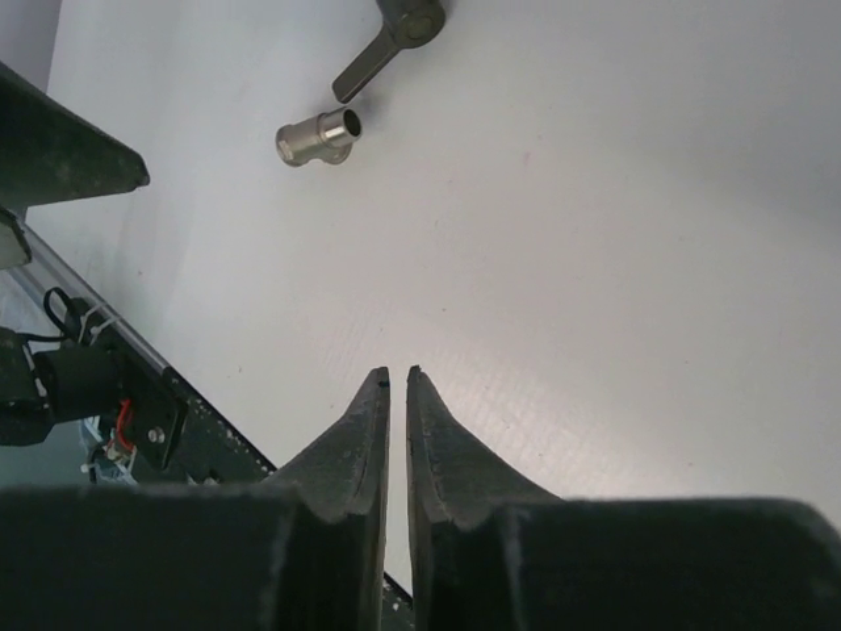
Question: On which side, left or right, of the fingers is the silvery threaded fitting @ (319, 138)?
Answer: left

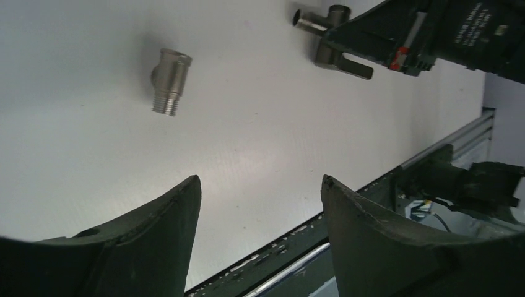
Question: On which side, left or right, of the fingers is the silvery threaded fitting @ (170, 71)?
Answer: left

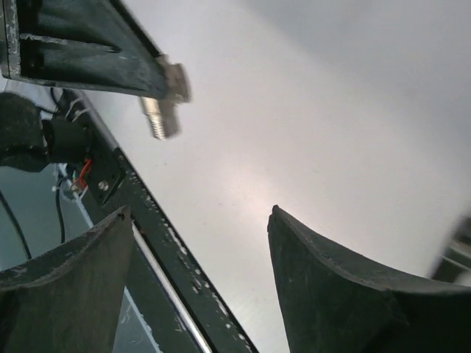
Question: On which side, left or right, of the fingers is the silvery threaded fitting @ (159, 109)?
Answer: left

